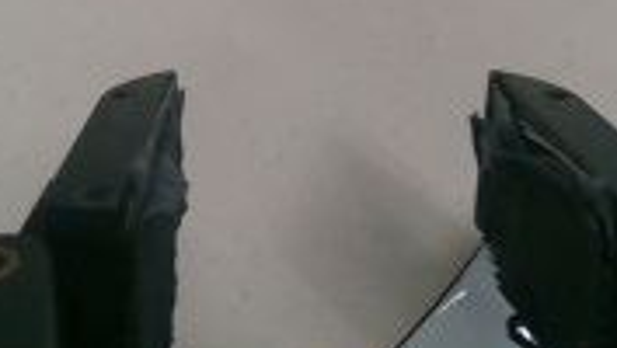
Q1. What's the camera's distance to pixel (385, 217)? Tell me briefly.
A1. 13.2 cm or so.

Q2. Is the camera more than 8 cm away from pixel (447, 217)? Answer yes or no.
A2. Yes.

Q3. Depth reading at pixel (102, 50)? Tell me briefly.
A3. 14.4 cm, roughly.

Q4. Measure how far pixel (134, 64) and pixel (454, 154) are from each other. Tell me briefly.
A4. Around 6.2 cm, point to point.

